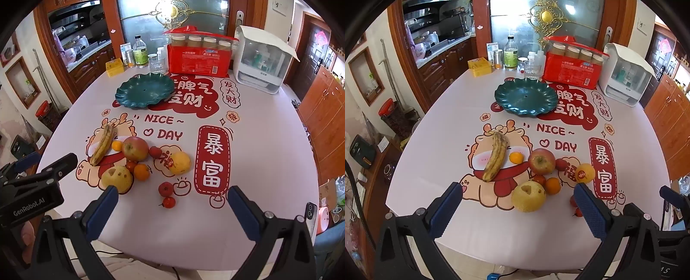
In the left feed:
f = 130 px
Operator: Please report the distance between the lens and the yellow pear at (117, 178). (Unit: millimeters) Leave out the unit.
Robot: 265
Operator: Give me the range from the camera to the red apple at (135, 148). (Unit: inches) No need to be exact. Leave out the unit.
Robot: 12
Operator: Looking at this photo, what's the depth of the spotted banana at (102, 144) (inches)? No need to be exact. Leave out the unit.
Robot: 13
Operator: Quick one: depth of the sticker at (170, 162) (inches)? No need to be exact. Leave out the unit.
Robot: 12
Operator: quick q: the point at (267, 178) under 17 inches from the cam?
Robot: Yes
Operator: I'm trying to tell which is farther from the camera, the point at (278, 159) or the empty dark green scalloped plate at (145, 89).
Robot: empty dark green scalloped plate at (145, 89)
